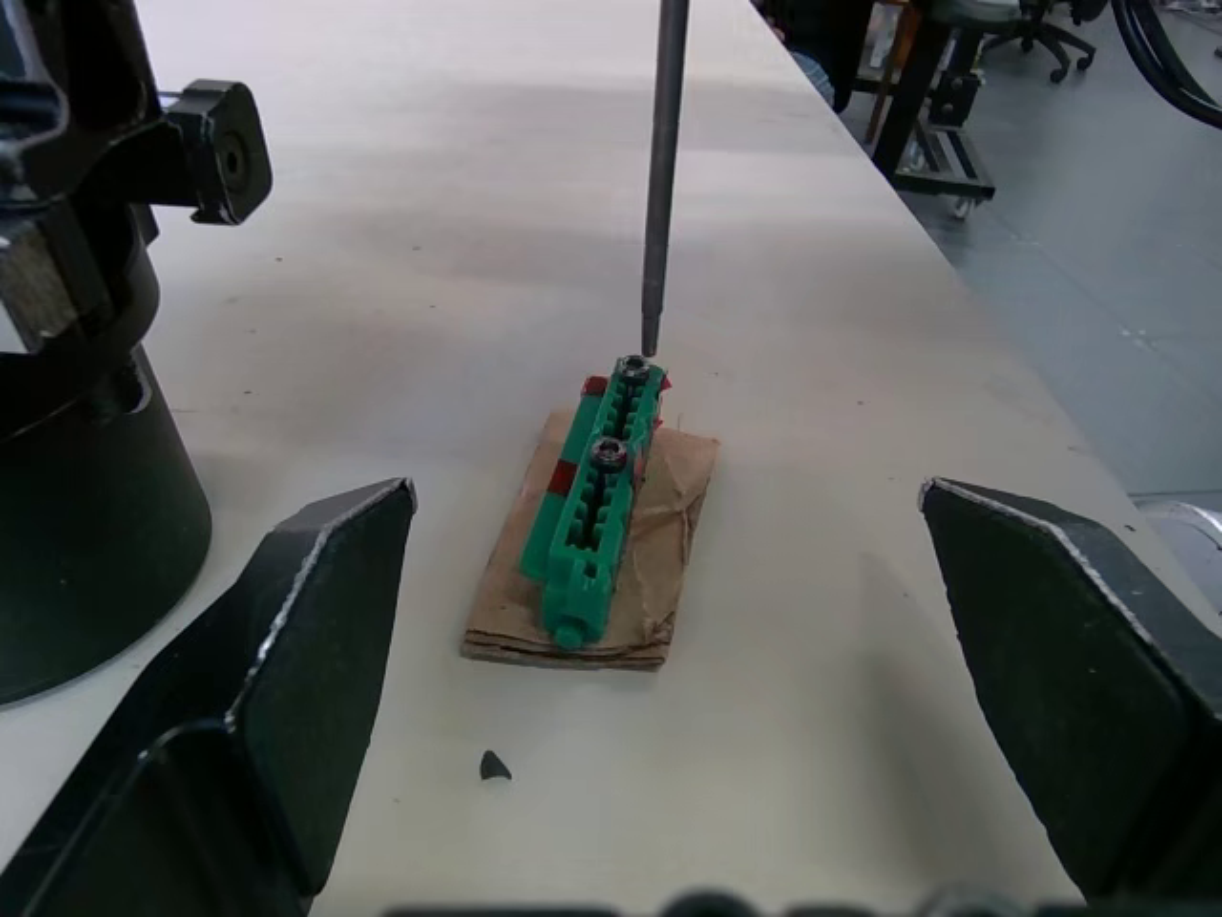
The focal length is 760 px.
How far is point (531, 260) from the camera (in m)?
0.193
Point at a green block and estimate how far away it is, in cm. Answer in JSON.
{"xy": [579, 533], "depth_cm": 10.7}
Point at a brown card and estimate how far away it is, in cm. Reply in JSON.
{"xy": [506, 631], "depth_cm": 10.6}
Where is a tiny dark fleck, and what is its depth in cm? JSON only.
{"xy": [489, 765], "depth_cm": 9.4}
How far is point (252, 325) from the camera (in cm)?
16.6
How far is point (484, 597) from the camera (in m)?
0.110
